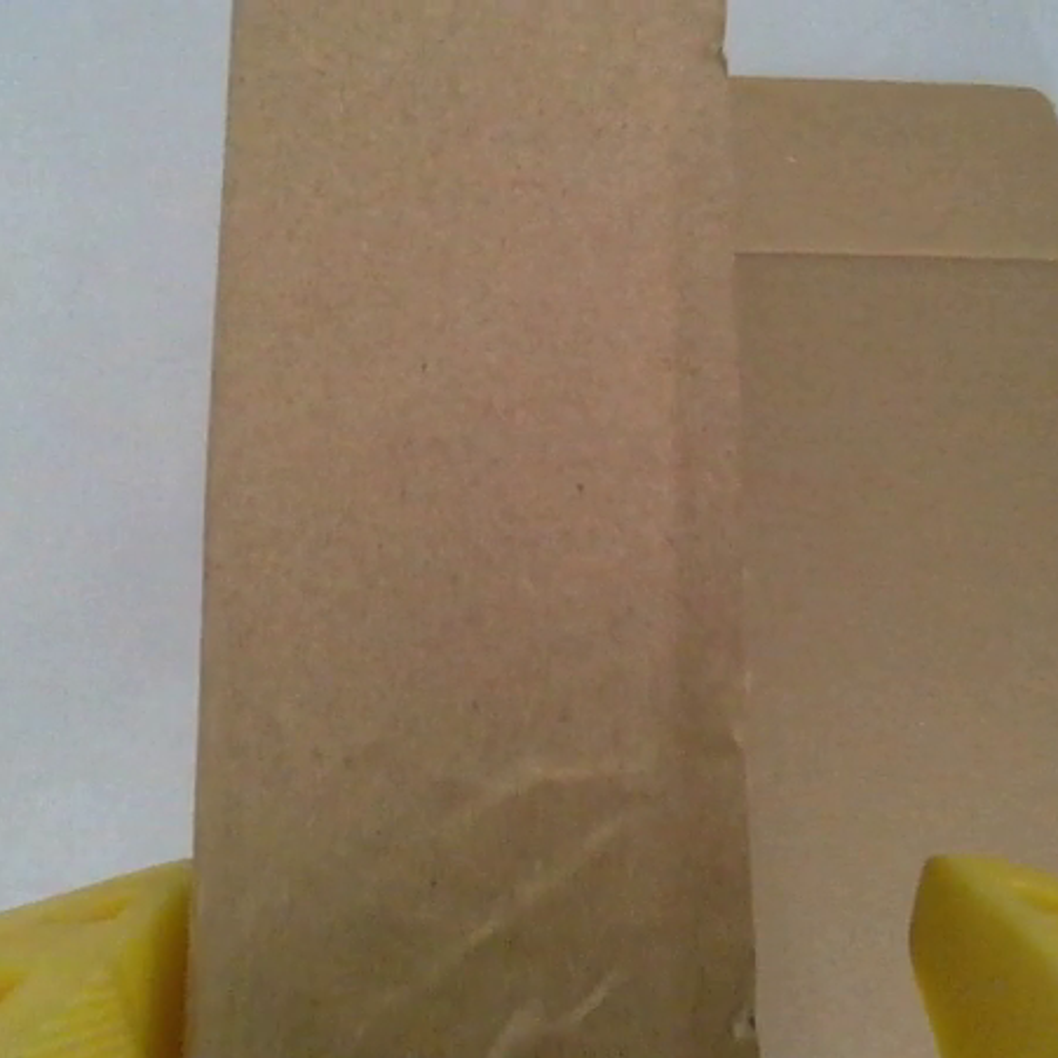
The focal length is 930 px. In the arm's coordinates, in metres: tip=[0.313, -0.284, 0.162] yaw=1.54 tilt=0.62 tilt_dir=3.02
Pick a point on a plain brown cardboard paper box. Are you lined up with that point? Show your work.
Plain brown cardboard paper box: pixel (472, 833)
Where the gripper would land if it went straight down: (575, 905)
Gap right in the picture ~ -0.010 m
Gap up in the picture ~ 0.010 m
Picture right, in the arm's axes = (cos(yaw), sin(yaw)) = (cos(1.54), sin(1.54)) = (0.031, 1.000)
Picture up, in the arm's axes = (-sin(yaw), cos(yaw)) = (-1.000, 0.031)
Move = gap right * picture right + gap up * picture up = -0.010 * (0.031, 1.000) + 0.010 * (-1.000, 0.031) = (-0.010, -0.010) m
New position = tip + move = (0.313, -0.284) + (-0.010, -0.010) = (0.303, -0.294) m
Distance to move = sqrt((-0.010)**2 + (-0.010)**2) = 0.014 m
Lined up (within 0.02 m)? 0.014 < 0.02, so yes
